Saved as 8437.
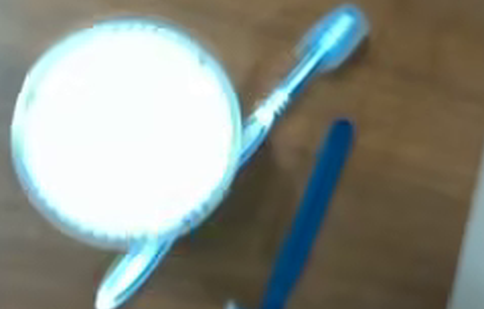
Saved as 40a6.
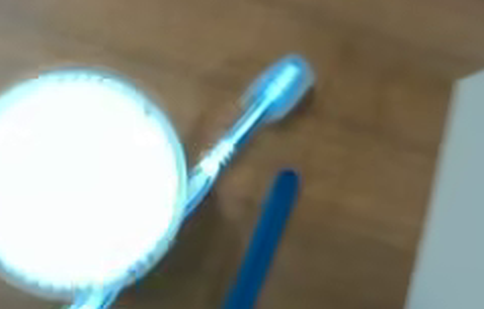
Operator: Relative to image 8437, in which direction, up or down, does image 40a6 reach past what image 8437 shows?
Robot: up
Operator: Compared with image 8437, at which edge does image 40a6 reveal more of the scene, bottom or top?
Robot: top
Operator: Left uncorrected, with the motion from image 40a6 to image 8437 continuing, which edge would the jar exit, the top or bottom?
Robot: top
